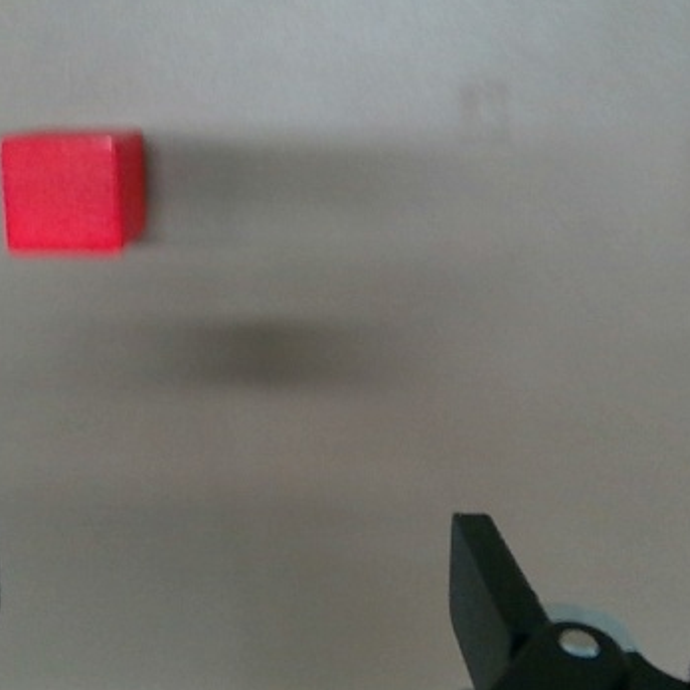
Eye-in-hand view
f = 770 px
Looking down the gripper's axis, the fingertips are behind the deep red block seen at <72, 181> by 16.0 centimeters.
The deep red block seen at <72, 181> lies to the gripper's left.
